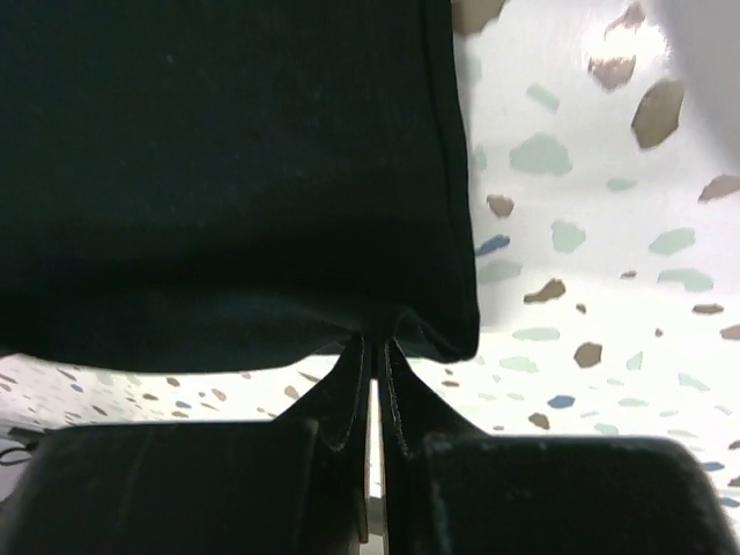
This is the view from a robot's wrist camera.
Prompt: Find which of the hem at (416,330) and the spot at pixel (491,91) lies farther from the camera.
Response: The hem at (416,330) lies farther out.

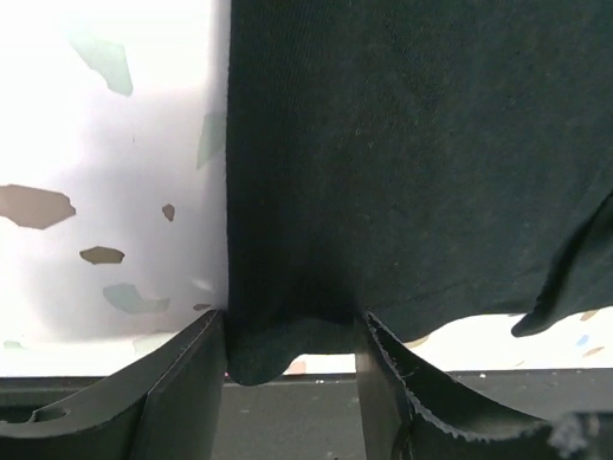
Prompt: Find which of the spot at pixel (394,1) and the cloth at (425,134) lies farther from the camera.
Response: The cloth at (425,134) lies farther out.

